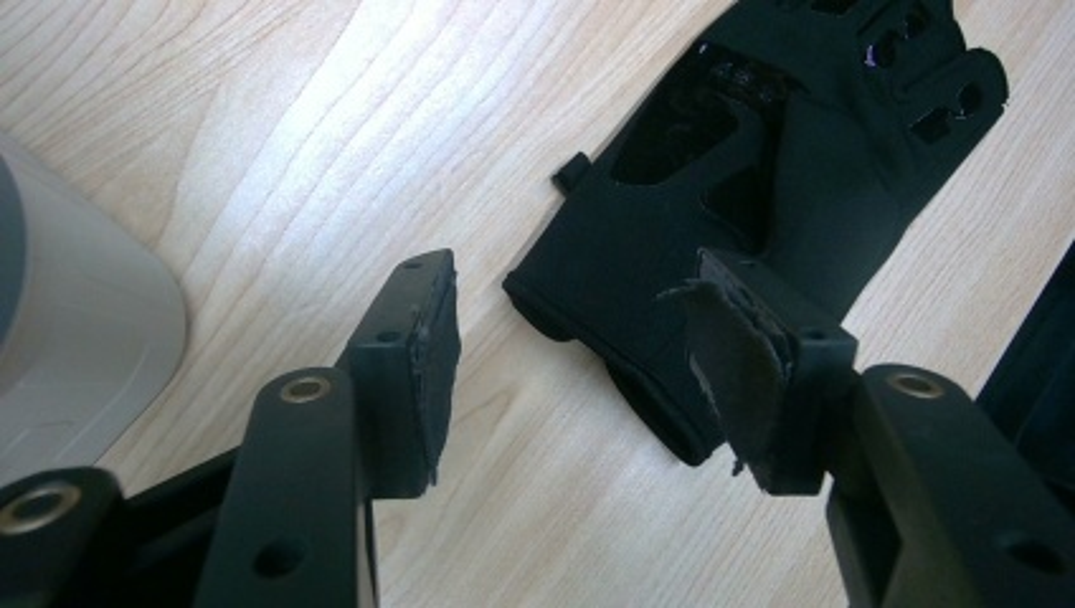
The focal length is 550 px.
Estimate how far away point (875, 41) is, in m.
0.187
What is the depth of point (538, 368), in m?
0.170
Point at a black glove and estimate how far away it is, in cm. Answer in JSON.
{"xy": [799, 133], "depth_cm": 17.5}
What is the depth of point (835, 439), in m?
0.078
